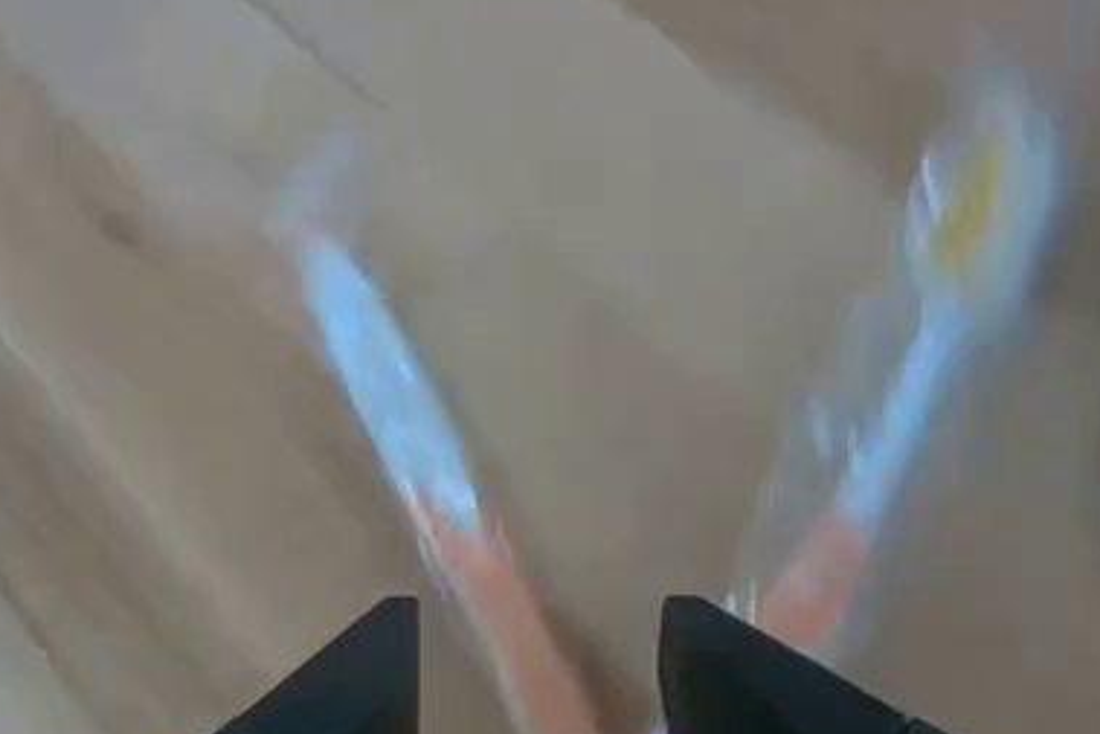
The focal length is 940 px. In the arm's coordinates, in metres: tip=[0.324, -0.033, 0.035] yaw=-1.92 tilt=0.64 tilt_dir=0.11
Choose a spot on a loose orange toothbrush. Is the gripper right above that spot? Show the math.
Loose orange toothbrush: pixel (460, 549)
Where the gripper would land: (621, 634)
Offset right in the picture: about -0.025 m
Offset up in the picture: about 0.014 m
Picture right, in the arm's axes = (cos(yaw), sin(yaw)) = (cos(-1.92), sin(-1.92)) = (-0.342, -0.940)
Picture up, in the arm's axes = (-sin(yaw), cos(yaw)) = (0.940, -0.342)
Move = offset right * picture right + offset up * picture up = -0.025 * (-0.342, -0.940) + 0.014 * (0.940, -0.342) = (0.022, 0.019) m
Goal = tip + move = (0.324, -0.033) + (0.022, 0.019) = (0.346, -0.014) m
Distance to move = sqrt(0.022^2 + 0.019^2) = 0.029 m
Lined up (within 0.02 m)? 0.029 >= 0.02, so no
